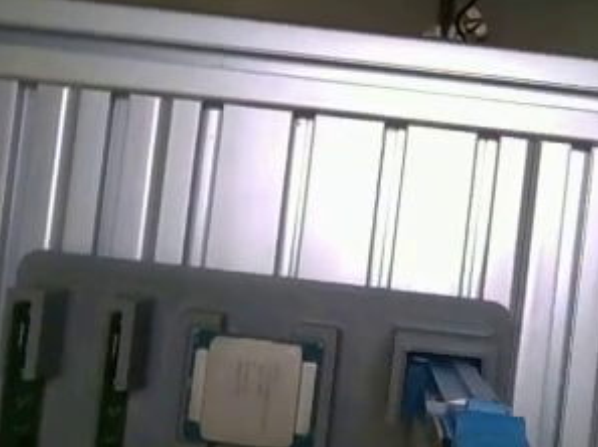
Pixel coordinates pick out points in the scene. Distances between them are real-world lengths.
Question: How far apart, point to point, are pixel (472,103) and pixel (218,441)? No need to be exact.
Answer: Around 173 mm, point to point.

Question: Which object lies further away from the lens, pixel (429,21) or pixel (218,441)?
Answer: Pixel (429,21) is further.

Question: I'd like the distance from the camera to pixel (301,178). No need to be exact.
Answer: Around 342 mm.

Question: Tell me how far into the scene pixel (3,381) sits, measured from the camera. No need to be exact.
Answer: Maybe 315 mm.

Question: I'd like the distance from the camera to pixel (1,435). No need to be exact.
Answer: That's 317 mm.

Question: What's the distance between pixel (301,178) and pixel (3,381)? No need to be exact.
Answer: 140 mm or so.

